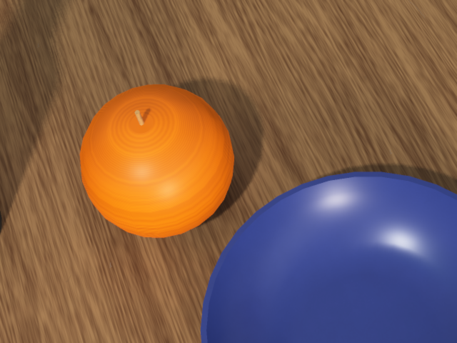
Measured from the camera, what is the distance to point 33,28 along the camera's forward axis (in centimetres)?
55.9

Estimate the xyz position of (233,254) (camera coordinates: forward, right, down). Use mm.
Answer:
(425, 2, 43)

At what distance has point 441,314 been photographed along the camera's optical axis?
42.1 cm

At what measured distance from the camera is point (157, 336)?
1.442ft

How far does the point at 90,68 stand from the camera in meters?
0.535

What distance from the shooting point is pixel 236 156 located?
19.20 inches

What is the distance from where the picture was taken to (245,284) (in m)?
0.428

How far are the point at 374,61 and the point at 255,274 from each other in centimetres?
16.4

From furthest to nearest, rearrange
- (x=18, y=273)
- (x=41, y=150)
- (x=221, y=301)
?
(x=41, y=150), (x=18, y=273), (x=221, y=301)

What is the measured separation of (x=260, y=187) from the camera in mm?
476

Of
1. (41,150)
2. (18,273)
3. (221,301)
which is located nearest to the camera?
(221,301)

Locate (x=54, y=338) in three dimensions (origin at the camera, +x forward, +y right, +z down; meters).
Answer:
(0.447, -0.095, 0.091)

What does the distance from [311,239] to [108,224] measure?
4.76 inches

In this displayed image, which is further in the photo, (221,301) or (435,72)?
(435,72)

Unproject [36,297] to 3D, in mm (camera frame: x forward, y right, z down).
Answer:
(460, -108, 71)

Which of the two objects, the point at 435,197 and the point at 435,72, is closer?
the point at 435,197

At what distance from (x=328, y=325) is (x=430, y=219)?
0.078 metres

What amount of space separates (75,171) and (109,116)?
0.281 feet

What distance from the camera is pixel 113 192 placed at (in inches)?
16.33

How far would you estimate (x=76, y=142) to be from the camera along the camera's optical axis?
508 mm

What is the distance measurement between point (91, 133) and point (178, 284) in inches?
3.81

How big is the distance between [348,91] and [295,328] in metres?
0.155
